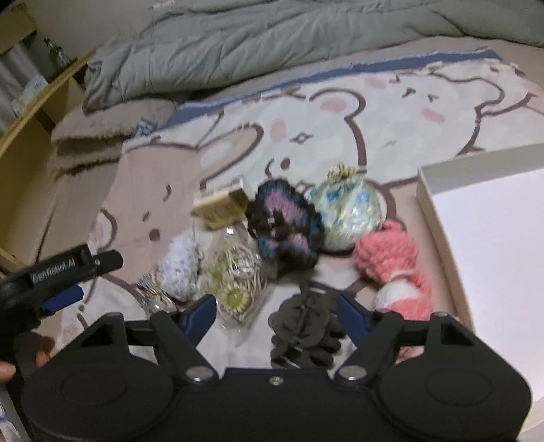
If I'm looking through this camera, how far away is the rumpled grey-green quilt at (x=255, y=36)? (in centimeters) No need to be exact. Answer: 56 cm
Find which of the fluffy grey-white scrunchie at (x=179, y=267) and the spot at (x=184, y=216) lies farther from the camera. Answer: the spot at (x=184, y=216)
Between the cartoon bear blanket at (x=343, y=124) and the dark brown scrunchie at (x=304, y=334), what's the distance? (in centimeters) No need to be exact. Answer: 31 cm
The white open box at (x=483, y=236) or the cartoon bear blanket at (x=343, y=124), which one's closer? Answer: the white open box
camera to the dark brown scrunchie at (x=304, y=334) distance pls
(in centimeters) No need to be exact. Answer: 19 cm
